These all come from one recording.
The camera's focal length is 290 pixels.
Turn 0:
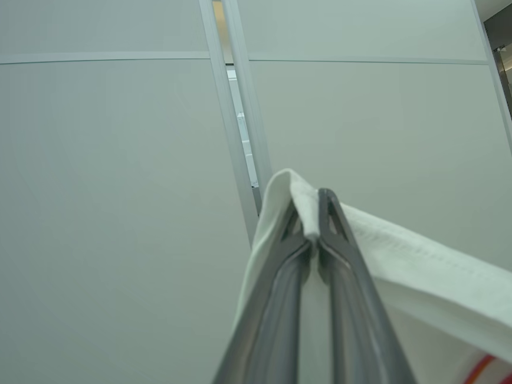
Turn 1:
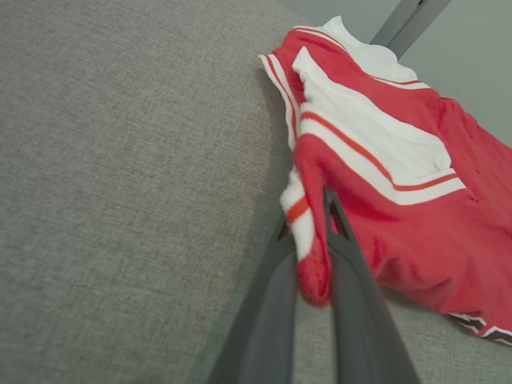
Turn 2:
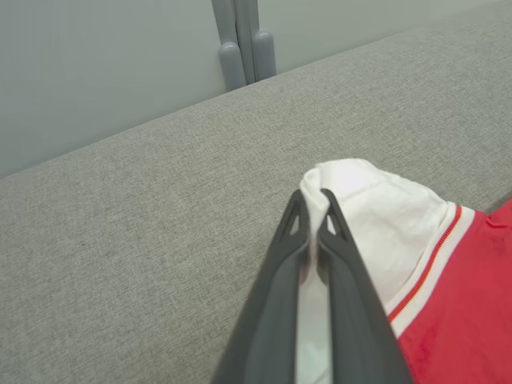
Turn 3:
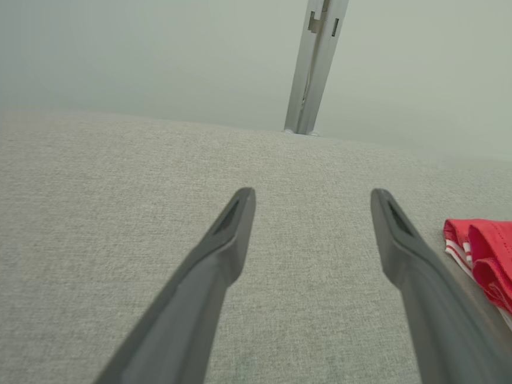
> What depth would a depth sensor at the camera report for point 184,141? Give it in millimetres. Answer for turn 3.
338 mm or so.
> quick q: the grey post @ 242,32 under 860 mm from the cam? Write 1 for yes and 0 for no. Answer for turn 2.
1
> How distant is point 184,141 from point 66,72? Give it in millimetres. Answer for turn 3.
Approximately 417 mm.
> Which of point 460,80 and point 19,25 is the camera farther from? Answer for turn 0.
point 460,80
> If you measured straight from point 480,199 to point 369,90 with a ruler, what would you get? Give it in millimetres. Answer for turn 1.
I'd say 127 mm.
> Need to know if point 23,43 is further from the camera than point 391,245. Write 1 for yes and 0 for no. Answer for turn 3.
1
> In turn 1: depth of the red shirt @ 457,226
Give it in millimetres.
The depth is 173 mm.
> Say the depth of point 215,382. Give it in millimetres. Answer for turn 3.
Looks like 153 mm.
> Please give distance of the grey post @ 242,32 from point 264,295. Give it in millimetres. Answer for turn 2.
approx 528 mm
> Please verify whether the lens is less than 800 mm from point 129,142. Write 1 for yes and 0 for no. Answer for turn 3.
1
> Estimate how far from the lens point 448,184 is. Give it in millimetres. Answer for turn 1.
185 mm from the camera.
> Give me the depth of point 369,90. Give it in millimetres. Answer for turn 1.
Depth: 224 mm.
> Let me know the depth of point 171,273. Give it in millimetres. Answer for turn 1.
Estimated at 118 mm.
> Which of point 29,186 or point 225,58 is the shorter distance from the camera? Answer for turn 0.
The nearer one is point 29,186.
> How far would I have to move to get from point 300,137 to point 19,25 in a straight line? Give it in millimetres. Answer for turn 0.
About 564 mm, straight-line.
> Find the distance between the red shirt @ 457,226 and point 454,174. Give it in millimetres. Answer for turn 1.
That's roughly 43 mm.
